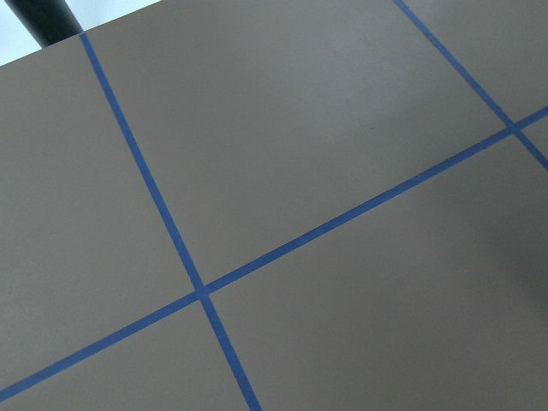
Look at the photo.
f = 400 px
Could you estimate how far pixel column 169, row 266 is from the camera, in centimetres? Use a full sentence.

Along the camera's viewing axis, pixel column 169, row 266 is 41.4 cm out.

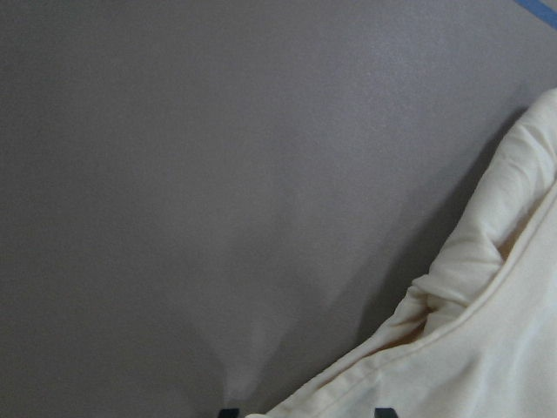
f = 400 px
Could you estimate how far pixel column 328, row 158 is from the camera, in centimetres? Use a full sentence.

Along the camera's viewing axis, pixel column 328, row 158 is 17.7 cm out.

